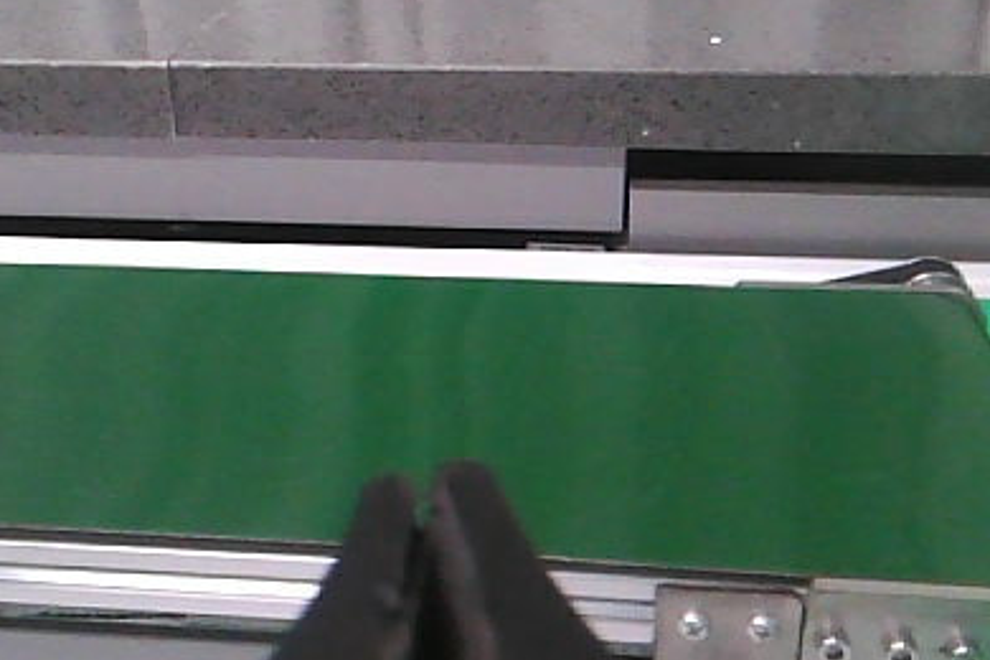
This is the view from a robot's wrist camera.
Q: In the approach direction, what's the distance between the fingertips and the bolted bracket located at (724, 640)?
Options: 213 mm | 144 mm | 98 mm | 313 mm
A: 144 mm
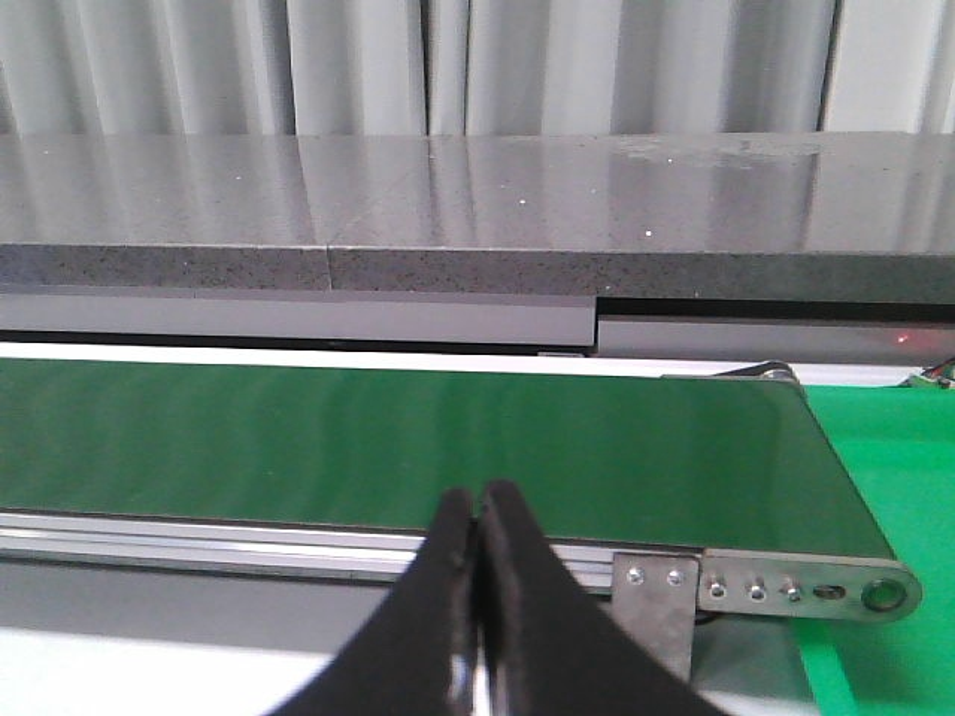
Q: In the approach direction, what's the distance between the fingertips and the bolted bracket located at (654, 585)?
Options: 325 mm | 485 mm | 145 mm | 217 mm
A: 145 mm
